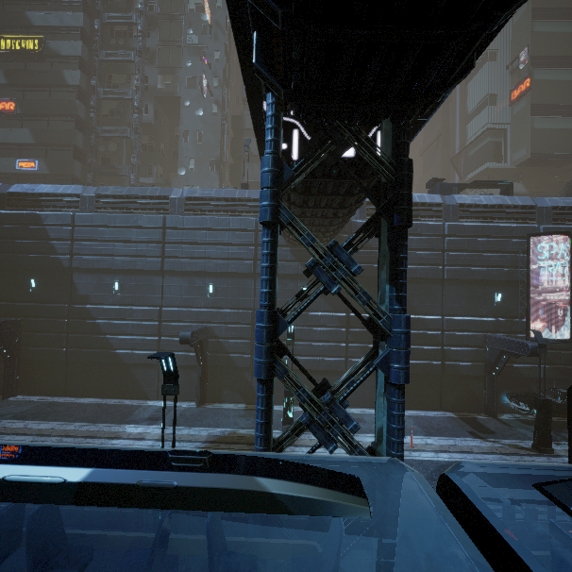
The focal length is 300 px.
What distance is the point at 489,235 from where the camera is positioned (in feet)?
63.1

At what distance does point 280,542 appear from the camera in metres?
4.16

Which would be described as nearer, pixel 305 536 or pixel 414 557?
pixel 414 557

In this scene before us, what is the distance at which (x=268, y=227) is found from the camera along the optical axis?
19.3 ft

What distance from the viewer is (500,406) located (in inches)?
753

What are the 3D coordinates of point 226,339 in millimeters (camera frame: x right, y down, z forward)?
(-3853, 3417, 19389)

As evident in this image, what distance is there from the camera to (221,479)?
2922 mm

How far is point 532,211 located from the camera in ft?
64.8

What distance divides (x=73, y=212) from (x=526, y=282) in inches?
1176

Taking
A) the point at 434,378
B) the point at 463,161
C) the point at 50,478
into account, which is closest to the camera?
the point at 50,478

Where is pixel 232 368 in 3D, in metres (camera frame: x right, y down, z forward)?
(-3.42, 5.29, 19.37)

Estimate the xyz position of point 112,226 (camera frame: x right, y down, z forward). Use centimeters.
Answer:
(-1129, -391, 1957)

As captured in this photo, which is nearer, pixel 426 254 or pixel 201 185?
pixel 426 254

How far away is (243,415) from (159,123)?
33.5 m

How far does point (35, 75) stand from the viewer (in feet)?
97.8

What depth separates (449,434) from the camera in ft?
52.0

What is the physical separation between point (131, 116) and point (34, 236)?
2007 cm

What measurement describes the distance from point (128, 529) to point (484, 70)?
56.6 m

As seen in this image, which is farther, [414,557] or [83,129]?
[83,129]

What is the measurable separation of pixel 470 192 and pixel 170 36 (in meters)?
42.4

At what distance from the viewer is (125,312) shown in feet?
63.5

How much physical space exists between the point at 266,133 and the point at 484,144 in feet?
153

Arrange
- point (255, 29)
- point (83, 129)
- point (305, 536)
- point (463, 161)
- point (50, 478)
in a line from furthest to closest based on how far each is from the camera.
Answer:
point (463, 161) > point (83, 129) > point (305, 536) > point (255, 29) > point (50, 478)
